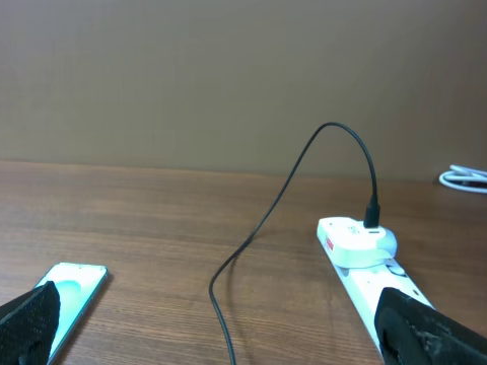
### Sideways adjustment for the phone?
Left: 152 mm

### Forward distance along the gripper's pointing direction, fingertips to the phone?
Approx. 210 mm

